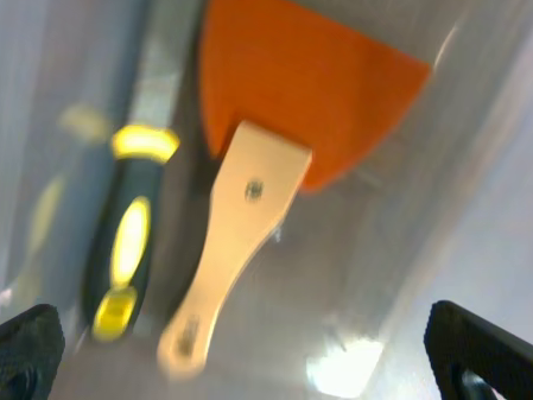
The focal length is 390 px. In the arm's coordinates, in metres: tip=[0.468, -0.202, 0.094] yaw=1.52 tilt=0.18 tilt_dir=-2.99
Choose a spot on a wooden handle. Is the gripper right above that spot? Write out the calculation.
Wooden handle: at (265, 164)
Where the gripper would land: (252, 216)
Error right in the image ≈ 0.005 m
Error up in the image ≈ 0.023 m
Image right, in the arm's axes = (cos(yaw), sin(yaw)) = (cos(1.52), sin(1.52)) = (0.051, 0.999)
Image up, in the arm's axes = (-sin(yaw), cos(yaw)) = (-0.999, 0.051)
Move = error right * image right + error up * image up = 0.005 * (0.051, 0.999) + 0.023 * (-0.999, 0.051) = (-0.023, 0.006) m
Goal = tip + move = (0.468, -0.202) + (-0.023, 0.006) = (0.445, -0.196) m
Distance to move = sqrt((-0.023)^2 + 0.006^2) = 0.024 m
Lined up (within 0.02 m)? 0.024 >= 0.02, so no
